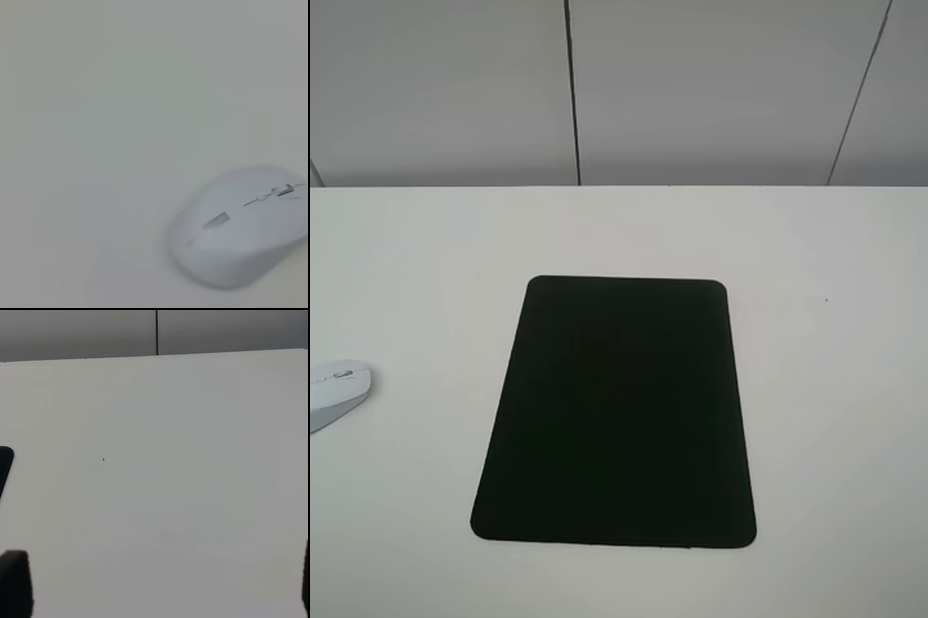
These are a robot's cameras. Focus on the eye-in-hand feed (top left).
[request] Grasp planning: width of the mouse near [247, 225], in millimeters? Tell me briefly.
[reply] The true width of the mouse near [247, 225] is 65 millimeters.
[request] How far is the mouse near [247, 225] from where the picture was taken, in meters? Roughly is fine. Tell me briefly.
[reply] The mouse near [247, 225] has a depth from the camera of 0.40 meters.
